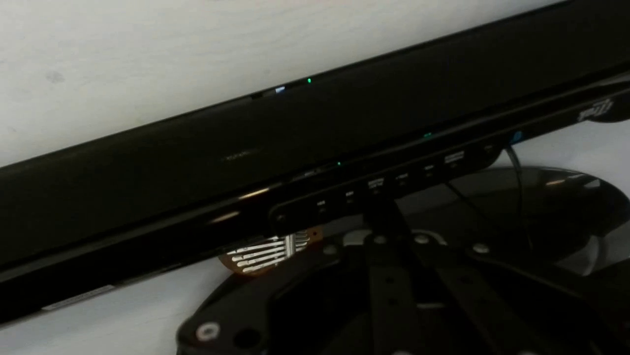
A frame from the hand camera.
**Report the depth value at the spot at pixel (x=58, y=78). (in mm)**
Roughly 197 millimeters

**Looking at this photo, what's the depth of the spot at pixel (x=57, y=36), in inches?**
Roughly 7.5 inches

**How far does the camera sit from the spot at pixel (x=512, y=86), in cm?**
Roughly 16.0 centimeters

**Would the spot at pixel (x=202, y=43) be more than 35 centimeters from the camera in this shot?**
No

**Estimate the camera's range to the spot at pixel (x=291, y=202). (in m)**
Roughly 0.145 meters

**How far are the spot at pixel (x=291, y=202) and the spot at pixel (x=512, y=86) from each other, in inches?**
Roughly 4.3 inches

